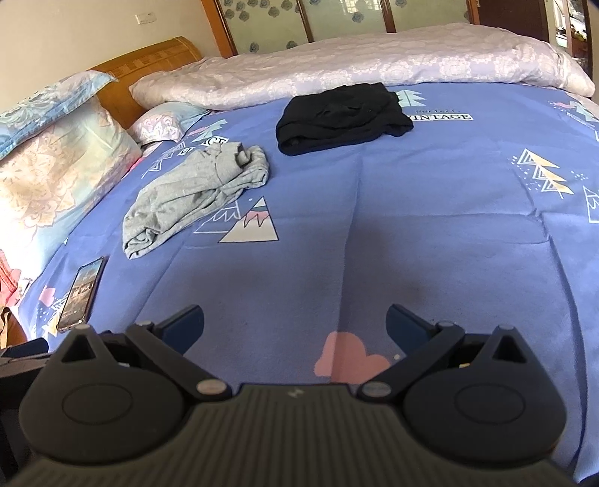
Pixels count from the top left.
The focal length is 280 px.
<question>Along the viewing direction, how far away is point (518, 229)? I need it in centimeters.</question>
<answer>23</answer>
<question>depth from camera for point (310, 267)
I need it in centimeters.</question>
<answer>28</answer>
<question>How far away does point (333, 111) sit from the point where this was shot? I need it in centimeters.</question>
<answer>44</answer>
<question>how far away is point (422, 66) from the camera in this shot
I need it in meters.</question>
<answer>0.61</answer>
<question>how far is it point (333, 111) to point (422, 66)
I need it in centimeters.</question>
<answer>42</answer>
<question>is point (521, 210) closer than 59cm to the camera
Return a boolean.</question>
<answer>True</answer>
